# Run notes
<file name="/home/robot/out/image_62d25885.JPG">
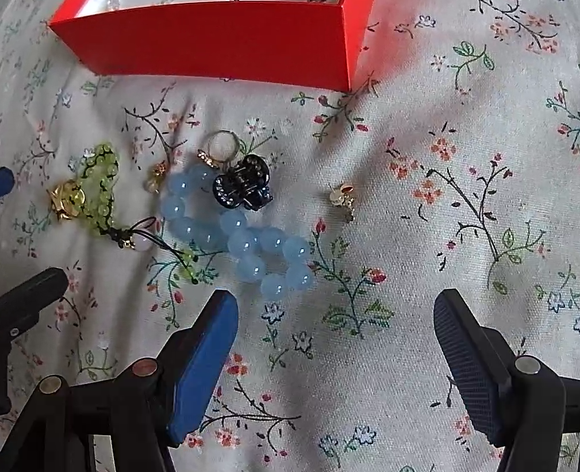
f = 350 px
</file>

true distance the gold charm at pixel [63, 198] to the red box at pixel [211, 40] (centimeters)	13
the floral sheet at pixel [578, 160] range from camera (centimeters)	12
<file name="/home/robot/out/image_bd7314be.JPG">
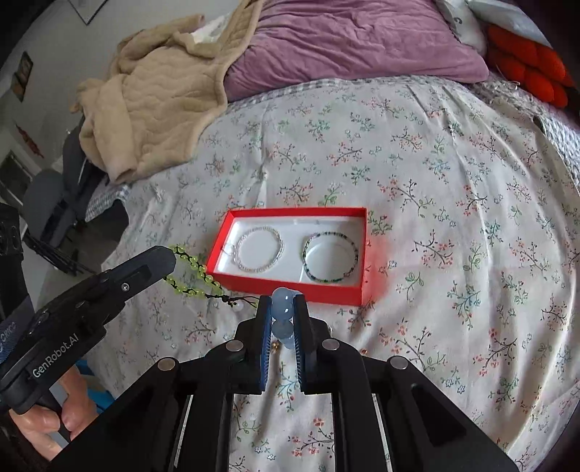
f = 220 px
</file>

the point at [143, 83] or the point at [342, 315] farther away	point at [143, 83]
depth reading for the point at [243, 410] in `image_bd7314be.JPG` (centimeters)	20
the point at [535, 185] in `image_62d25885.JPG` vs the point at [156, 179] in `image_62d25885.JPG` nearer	point at [535, 185] in `image_62d25885.JPG`
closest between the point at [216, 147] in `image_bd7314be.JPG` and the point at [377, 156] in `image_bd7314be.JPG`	point at [377, 156] in `image_bd7314be.JPG`
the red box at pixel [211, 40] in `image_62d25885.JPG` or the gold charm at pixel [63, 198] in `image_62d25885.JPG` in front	red box
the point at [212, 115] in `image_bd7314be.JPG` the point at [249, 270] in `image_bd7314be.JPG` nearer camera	point at [249, 270] in `image_bd7314be.JPG`
